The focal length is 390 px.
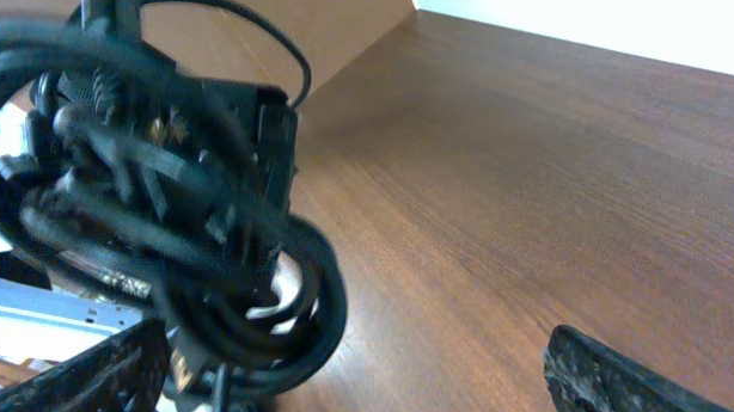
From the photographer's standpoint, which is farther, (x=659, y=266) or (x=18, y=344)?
(x=659, y=266)

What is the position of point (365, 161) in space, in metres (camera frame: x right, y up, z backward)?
(-0.003, 0.083, -0.730)

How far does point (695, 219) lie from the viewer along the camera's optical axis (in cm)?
42.0

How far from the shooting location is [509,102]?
65.6cm

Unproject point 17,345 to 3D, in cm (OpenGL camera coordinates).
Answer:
(-32.6, -13.1, -35.4)

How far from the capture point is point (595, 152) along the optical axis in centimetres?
52.4

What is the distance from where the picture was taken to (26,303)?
35.6 cm

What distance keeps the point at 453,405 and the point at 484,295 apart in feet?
0.427

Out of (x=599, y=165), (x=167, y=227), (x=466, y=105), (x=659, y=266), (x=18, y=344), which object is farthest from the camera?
(x=466, y=105)

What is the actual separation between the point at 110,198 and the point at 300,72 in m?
0.890

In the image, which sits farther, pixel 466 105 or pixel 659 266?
pixel 466 105

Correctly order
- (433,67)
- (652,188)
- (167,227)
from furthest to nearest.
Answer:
(433,67)
(652,188)
(167,227)

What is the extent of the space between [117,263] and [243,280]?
4.3 cm

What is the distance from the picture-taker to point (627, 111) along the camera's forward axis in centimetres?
54.0

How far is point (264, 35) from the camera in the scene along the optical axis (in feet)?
2.866

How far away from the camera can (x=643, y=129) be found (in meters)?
0.512

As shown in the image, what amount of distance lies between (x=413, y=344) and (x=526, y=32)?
62.8cm

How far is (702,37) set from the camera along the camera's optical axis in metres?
0.505

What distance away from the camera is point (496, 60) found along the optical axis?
0.740 metres

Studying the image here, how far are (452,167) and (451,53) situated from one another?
13.17 inches

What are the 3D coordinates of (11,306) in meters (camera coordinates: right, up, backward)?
(-0.324, -0.092, -0.346)

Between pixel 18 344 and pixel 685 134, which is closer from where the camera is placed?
pixel 18 344

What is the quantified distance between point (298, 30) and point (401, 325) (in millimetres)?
724
